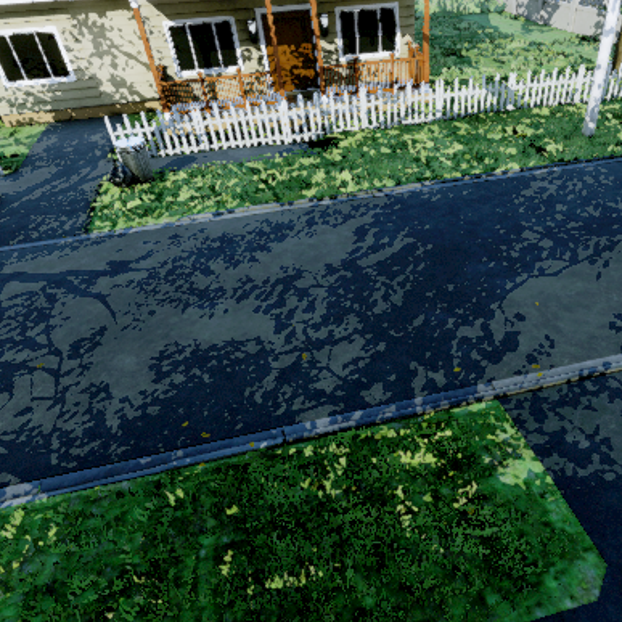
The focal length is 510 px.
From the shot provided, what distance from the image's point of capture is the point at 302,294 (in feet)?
29.2

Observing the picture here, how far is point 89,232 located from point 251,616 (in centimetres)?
964

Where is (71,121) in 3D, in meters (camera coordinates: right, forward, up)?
(-7.30, 18.61, 5.76)

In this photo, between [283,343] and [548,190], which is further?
[548,190]

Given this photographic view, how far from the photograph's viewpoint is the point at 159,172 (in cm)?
1429

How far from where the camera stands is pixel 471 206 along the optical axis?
1105cm

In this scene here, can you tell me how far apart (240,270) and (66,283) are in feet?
10.2

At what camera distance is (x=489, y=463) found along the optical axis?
5.39 metres

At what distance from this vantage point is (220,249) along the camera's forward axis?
10.7m

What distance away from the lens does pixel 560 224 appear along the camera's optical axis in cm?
993

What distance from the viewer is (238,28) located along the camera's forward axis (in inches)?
671

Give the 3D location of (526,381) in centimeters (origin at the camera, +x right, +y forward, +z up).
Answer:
(289, 648, -94)

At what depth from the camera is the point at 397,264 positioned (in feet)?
30.8

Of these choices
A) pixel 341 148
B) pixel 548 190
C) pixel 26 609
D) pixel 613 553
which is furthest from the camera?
pixel 341 148

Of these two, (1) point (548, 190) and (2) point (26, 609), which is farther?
(1) point (548, 190)

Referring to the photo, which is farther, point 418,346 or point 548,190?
point 548,190

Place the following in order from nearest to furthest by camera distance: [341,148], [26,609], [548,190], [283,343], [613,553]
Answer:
[613,553] < [26,609] < [283,343] < [548,190] < [341,148]

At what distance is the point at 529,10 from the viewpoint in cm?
2981

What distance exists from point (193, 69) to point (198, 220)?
7.77 meters

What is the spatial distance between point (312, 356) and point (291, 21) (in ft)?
43.9

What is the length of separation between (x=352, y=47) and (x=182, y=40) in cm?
510

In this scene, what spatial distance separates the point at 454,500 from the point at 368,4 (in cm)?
1643

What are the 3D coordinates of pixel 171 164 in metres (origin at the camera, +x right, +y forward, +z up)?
(-3.45, 14.72, 3.64)
